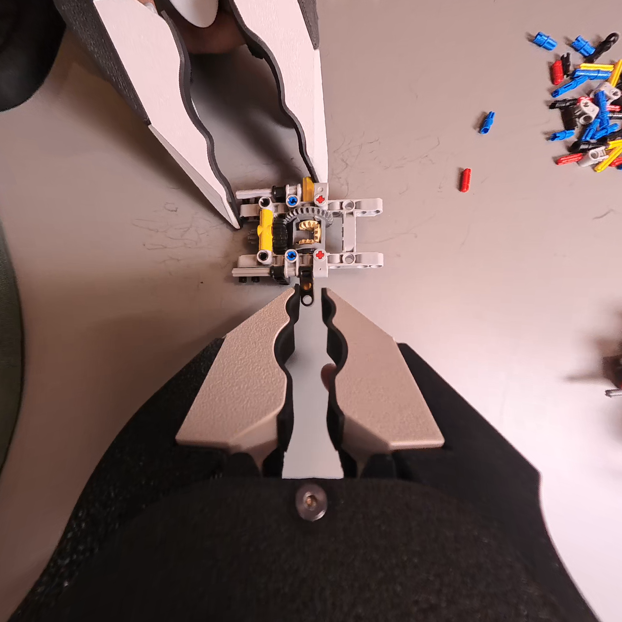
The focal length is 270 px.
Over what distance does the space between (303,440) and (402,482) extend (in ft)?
0.413

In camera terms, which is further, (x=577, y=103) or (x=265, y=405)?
(x=577, y=103)

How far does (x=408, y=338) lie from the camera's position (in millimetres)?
173

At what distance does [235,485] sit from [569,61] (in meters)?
0.318

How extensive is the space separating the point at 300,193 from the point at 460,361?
145 mm

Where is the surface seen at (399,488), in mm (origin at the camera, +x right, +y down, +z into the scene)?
(17, 34, 51)

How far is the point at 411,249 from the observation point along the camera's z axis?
0.179 metres

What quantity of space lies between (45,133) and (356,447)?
267mm

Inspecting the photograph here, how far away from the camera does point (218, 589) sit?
4.0 cm

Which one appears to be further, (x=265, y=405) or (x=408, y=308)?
(x=408, y=308)

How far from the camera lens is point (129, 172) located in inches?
7.06

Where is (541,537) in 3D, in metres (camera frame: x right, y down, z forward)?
(0.042, 0.041, 0.048)

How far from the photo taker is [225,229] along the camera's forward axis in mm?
178

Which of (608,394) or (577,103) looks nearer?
(608,394)

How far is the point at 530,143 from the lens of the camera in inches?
7.38

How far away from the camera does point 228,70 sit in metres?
0.188

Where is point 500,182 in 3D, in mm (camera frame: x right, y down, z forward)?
(131, -89, 185)

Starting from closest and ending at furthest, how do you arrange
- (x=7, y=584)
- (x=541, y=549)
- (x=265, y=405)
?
(x=541, y=549) → (x=265, y=405) → (x=7, y=584)

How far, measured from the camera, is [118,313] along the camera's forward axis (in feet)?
0.560

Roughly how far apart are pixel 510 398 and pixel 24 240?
1.078 feet

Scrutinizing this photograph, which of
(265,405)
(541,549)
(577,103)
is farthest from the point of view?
(577,103)

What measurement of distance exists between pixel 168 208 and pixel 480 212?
0.687 feet

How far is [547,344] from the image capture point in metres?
0.175
